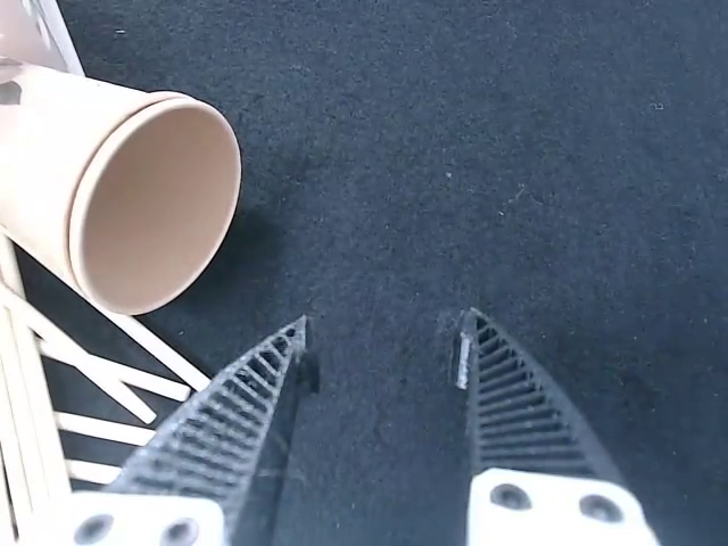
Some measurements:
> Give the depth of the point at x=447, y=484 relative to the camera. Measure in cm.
Close to 17.8 centimeters.
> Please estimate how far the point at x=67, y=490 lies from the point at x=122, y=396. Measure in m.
Looks like 0.034 meters.
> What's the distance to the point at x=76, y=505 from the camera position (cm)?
About 7.6 centimeters from the camera.
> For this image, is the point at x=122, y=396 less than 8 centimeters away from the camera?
no
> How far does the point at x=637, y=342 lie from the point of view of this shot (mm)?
It's roughly 193 millimeters from the lens.
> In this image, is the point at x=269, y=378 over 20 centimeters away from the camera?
no
